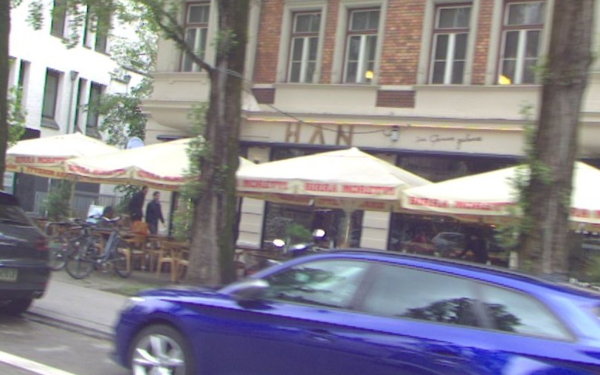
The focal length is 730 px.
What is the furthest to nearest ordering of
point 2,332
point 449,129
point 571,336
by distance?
1. point 449,129
2. point 2,332
3. point 571,336

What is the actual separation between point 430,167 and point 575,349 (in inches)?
682

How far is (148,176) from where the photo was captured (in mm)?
14434

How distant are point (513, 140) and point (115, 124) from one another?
2193 centimetres

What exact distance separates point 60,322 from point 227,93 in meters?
4.93

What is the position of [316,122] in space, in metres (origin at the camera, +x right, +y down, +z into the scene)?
(0.47, -1.69, 19.81)

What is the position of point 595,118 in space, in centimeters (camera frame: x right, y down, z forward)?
(595, -132, 1475)

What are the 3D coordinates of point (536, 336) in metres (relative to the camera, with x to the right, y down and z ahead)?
(1.49, 0.90, 4.54)

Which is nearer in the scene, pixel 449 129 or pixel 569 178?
pixel 569 178

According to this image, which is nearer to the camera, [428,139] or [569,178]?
[569,178]

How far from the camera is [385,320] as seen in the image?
4.92 meters

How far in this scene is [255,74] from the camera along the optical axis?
21153 millimetres

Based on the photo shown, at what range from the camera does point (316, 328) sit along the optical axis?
5.10 meters

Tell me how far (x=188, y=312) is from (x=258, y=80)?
15.9 meters

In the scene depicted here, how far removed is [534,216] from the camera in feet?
30.6

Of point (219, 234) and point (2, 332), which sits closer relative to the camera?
point (2, 332)

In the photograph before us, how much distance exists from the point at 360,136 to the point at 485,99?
3.34 m

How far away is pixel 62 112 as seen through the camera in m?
31.9

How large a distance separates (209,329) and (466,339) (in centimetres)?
200

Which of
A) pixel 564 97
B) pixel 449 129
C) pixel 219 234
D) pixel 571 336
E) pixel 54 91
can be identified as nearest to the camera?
pixel 571 336

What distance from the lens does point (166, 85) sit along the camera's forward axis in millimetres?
21198

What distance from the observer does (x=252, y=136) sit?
2100cm

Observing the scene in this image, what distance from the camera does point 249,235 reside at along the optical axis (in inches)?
817
